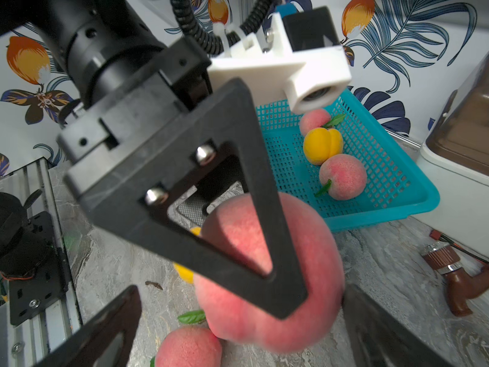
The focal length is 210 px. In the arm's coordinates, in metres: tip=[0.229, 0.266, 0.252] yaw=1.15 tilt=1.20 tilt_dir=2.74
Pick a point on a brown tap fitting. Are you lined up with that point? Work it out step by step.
Brown tap fitting: at (467, 287)
Spot straight below the gripper: (244, 296)
Error right in the picture: about 0.296 m
Error up in the picture: about 0.064 m
Picture right, in the arm's axes = (cos(yaw), sin(yaw)) = (cos(1.15), sin(1.15)) = (0.408, 0.913)
Picture up, in the arm's axes = (-sin(yaw), cos(yaw)) = (-0.913, 0.408)
Move = error right * picture right + error up * picture up = 0.296 * (0.408, 0.913) + 0.064 * (-0.913, 0.408) = (0.062, 0.296) m
New position = tip + move = (0.229, 0.266) + (0.062, 0.296) = (0.291, 0.562) m
Length of the move = sqrt(0.062^2 + 0.296^2) = 0.302 m
Lined up (within 0.02 m)? 0.302 >= 0.02, so no
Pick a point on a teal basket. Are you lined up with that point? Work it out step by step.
Teal basket: at (400, 193)
Spot straight below the gripper: (244, 296)
Error right in the picture: about 0.239 m
Error up in the picture: about 0.180 m
Picture right, in the arm's axes = (cos(yaw), sin(yaw)) = (cos(1.15), sin(1.15)) = (0.408, 0.913)
Picture up, in the arm's axes = (-sin(yaw), cos(yaw)) = (-0.913, 0.408)
Move = error right * picture right + error up * picture up = 0.239 * (0.408, 0.913) + 0.180 * (-0.913, 0.408) = (-0.067, 0.292) m
New position = tip + move = (0.229, 0.266) + (-0.067, 0.292) = (0.162, 0.558) m
Length of the move = sqrt((-0.067)^2 + 0.292^2) = 0.300 m
Lined up (within 0.02 m)? 0.300 >= 0.02, so no
